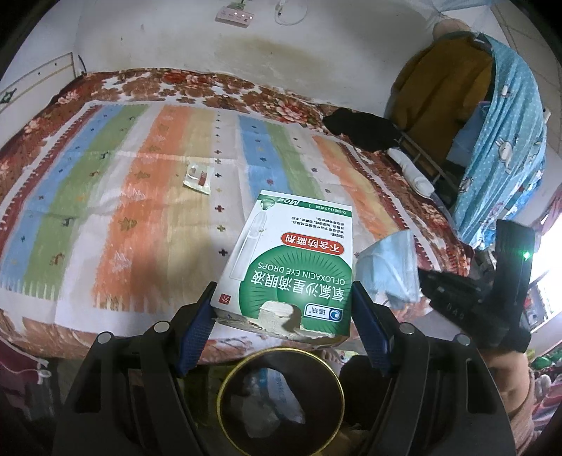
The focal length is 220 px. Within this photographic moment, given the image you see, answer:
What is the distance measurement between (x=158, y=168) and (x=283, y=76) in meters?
0.981

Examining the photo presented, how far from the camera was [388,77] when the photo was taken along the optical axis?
106.8 cm

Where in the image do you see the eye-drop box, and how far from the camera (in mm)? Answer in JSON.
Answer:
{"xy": [292, 267], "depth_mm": 116}

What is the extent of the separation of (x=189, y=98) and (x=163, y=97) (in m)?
0.120

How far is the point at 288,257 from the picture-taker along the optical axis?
0.120 m

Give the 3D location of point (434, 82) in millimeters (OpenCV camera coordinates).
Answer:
(941, -941, 853)

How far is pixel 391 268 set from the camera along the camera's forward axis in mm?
171

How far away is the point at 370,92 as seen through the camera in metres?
1.162

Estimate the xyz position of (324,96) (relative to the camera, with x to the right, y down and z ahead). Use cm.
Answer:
(25.5, -86.0, 116.3)

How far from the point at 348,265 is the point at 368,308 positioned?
0.037 meters

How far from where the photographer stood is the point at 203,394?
1.455 ft

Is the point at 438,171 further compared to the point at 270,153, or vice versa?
the point at 438,171

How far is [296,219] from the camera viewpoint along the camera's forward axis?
14.1cm

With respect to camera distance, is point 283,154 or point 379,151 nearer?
point 283,154

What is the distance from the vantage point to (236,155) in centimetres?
60.2

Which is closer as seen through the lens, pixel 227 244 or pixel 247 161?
pixel 227 244

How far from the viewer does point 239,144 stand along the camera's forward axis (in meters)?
0.649

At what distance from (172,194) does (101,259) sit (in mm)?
211
